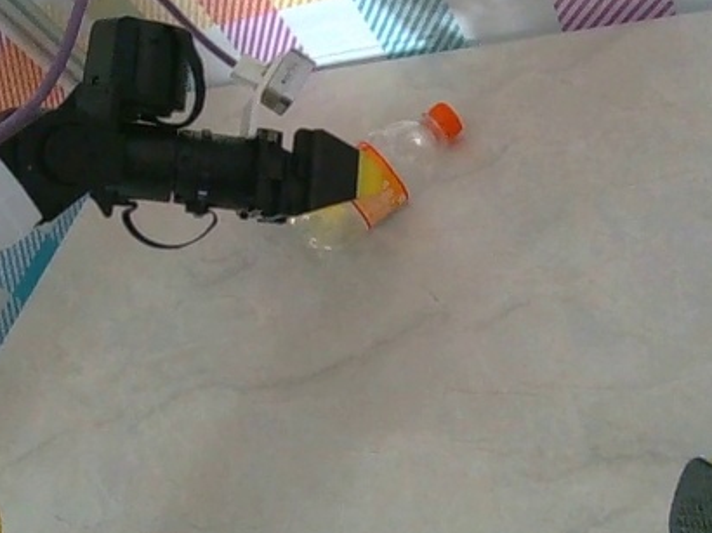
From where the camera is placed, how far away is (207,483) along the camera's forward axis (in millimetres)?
505

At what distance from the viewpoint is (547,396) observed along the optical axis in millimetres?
415

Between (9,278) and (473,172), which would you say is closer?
(473,172)

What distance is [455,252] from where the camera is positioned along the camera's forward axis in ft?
1.653

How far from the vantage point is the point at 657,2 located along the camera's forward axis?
0.526 m

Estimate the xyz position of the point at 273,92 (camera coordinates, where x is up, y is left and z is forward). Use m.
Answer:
(0.132, 0.063, 0.511)

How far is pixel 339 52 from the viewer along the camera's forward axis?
2.276 feet

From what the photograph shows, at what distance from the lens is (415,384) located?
0.463 metres

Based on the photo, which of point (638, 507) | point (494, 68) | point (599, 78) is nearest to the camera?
point (638, 507)

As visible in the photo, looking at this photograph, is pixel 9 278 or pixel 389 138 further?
pixel 9 278

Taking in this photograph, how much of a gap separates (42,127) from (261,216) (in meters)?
0.159

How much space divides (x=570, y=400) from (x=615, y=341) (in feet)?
0.146

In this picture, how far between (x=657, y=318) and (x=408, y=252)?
0.185 m

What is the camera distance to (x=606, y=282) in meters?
0.436

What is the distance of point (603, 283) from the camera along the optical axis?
1.428 ft

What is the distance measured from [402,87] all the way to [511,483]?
0.378m

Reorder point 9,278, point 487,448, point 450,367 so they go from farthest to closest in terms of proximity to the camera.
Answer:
point 9,278
point 450,367
point 487,448

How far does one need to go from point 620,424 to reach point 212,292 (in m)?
0.364

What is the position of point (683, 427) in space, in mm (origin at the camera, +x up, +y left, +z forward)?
(-85, -173, 371)

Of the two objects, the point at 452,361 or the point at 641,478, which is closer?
the point at 641,478

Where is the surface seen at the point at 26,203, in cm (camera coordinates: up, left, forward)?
(3.7, 19.5, 39.3)

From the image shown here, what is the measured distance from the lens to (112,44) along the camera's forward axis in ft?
1.402

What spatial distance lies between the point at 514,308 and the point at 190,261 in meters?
0.332
